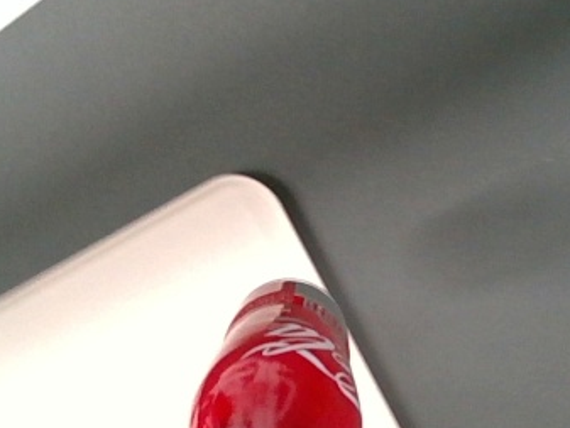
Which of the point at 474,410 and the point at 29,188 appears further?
the point at 29,188

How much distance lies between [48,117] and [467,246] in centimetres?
29.1

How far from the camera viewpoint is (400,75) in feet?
1.320

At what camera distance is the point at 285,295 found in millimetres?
220

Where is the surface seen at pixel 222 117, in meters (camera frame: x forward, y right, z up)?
(0.425, -0.040, 0.061)

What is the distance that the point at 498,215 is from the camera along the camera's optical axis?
40.0cm

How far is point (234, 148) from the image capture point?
1.397 feet

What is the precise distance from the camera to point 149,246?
44.3 centimetres

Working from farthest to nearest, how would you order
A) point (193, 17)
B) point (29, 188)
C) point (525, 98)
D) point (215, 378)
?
point (29, 188) → point (193, 17) → point (525, 98) → point (215, 378)

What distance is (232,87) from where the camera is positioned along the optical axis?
1.385 feet

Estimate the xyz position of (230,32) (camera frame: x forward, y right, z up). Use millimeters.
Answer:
(419, -34, 114)

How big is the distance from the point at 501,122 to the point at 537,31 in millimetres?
56

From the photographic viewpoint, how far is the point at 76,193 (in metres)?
0.450

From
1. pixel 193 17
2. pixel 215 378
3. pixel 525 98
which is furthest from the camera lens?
pixel 193 17

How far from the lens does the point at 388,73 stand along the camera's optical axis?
40.3cm

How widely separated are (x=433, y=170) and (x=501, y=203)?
46 millimetres

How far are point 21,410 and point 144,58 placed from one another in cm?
27.1

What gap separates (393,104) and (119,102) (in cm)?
17.9

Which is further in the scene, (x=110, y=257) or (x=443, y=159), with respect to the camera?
(x=110, y=257)

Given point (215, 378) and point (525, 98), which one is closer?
point (215, 378)

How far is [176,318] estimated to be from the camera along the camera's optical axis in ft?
1.459

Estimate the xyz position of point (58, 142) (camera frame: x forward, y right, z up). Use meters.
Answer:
(0.448, -0.154, 0.048)

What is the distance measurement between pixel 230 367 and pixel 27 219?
1.101ft
